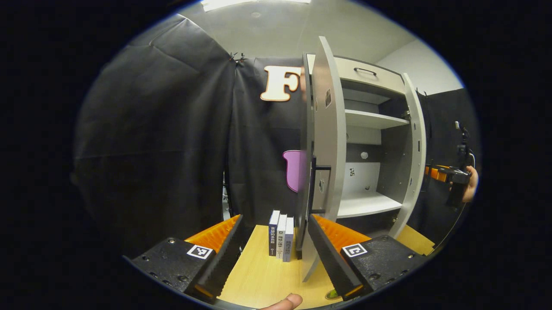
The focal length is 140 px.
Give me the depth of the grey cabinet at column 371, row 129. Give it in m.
That's 0.662 m.
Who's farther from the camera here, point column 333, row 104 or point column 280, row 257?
My answer is point column 280, row 257.
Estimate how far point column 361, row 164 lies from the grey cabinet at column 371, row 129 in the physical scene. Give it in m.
Around 0.247 m, point to point.
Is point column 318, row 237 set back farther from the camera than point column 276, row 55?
no
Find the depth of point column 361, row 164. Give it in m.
Around 0.675 m.
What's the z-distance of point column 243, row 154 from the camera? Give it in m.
Depth: 0.797 m.
